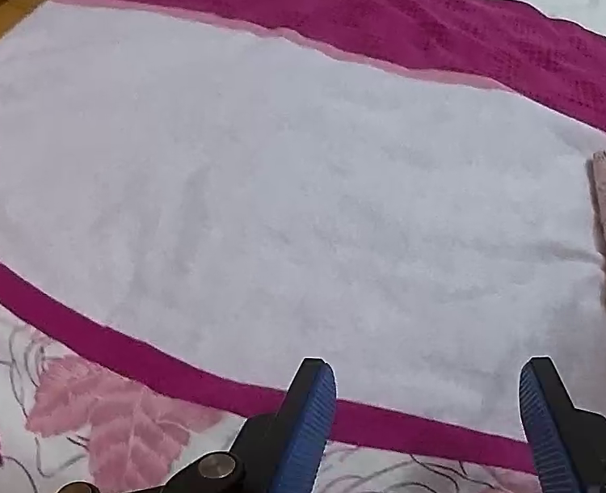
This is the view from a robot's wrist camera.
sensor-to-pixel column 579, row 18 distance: 0.373 m
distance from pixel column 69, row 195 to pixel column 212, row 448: 0.131 m
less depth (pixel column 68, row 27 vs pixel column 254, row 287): Pixel column 254, row 287
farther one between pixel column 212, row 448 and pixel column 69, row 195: Pixel column 69, row 195
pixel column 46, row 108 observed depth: 0.249 m
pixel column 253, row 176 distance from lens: 0.220 m
